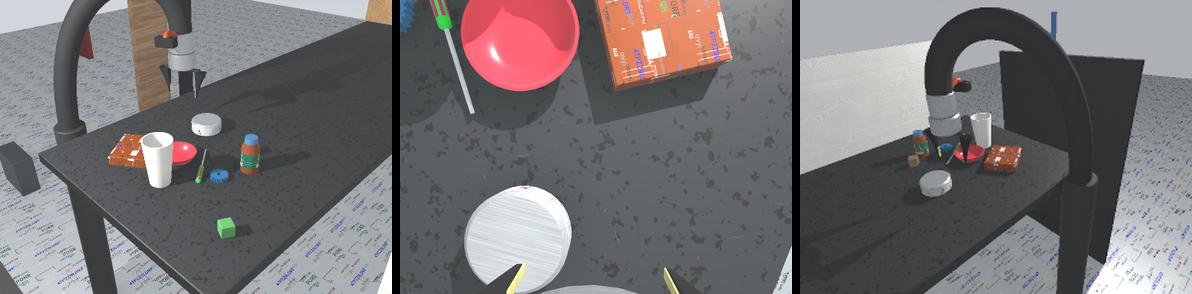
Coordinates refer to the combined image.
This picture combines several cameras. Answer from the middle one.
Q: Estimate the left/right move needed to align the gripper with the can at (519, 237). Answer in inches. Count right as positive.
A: -2.4
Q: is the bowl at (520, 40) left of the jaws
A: Yes.
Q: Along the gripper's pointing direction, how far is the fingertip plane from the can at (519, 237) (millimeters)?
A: 67
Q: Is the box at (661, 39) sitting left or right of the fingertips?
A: right
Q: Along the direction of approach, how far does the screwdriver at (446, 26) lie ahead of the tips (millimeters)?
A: 96
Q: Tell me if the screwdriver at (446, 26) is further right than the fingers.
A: No.
